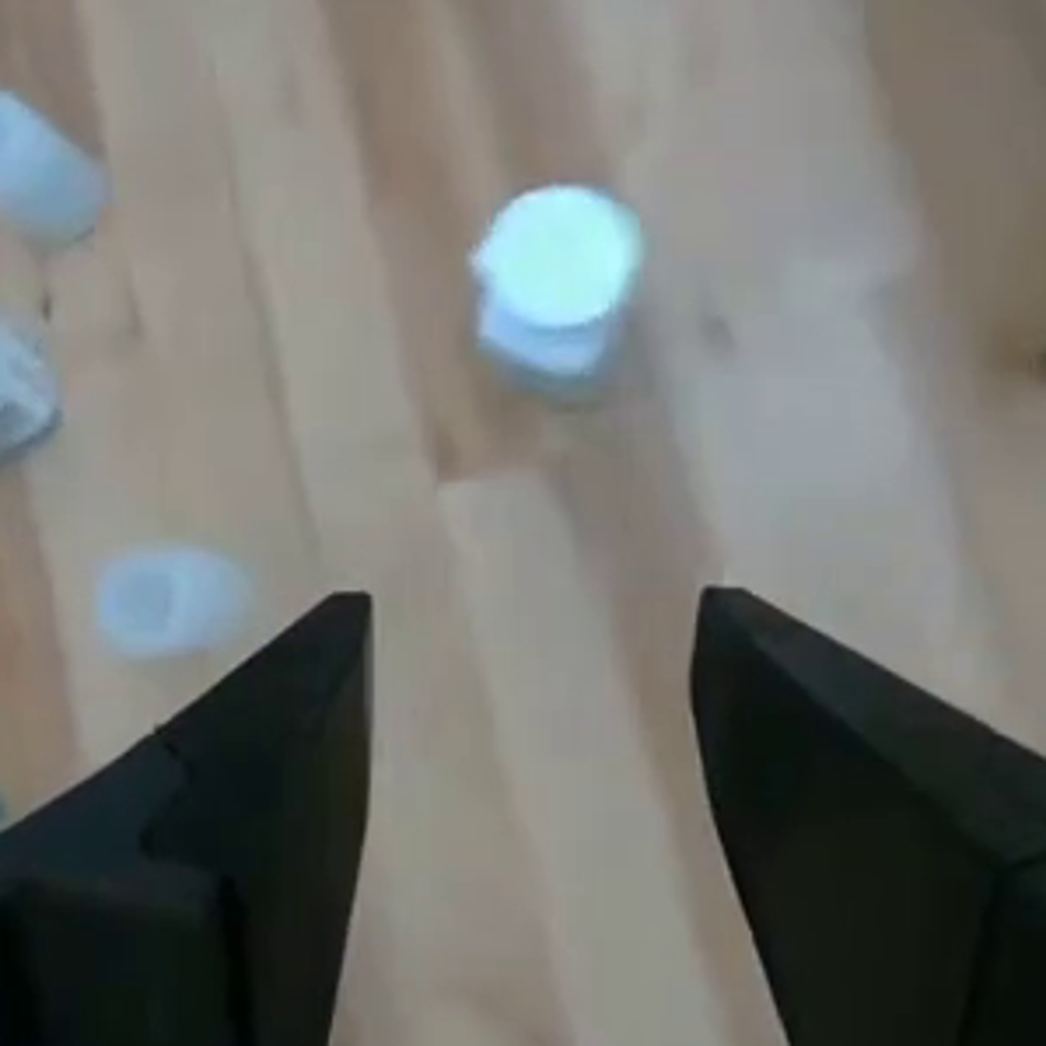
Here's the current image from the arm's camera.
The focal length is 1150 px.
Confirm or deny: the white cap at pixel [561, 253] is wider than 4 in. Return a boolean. false
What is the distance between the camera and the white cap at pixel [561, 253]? Roughly 0.301 m from the viewpoint.
